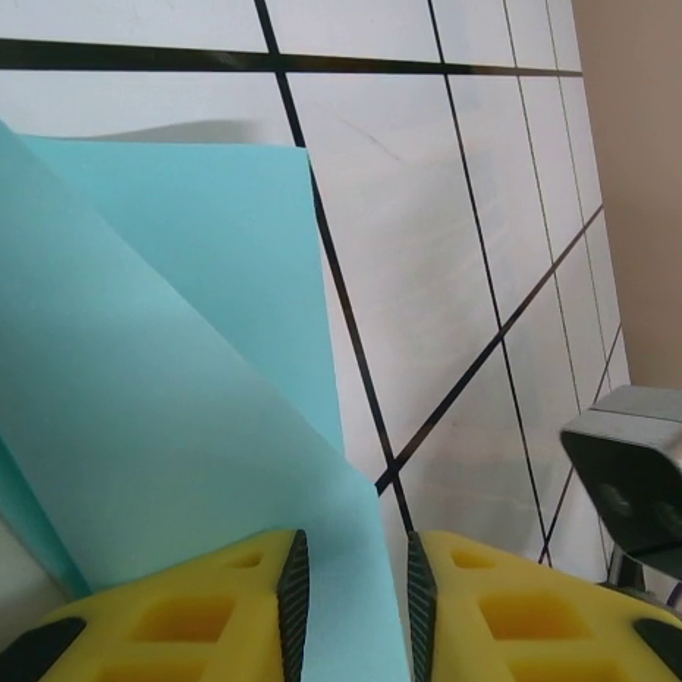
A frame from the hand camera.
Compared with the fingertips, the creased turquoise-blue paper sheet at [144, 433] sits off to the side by 29 mm to the left.
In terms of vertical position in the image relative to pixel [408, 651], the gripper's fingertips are further up.
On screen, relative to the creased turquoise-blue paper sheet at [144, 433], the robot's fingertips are lower.
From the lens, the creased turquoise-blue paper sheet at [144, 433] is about 79 mm away.
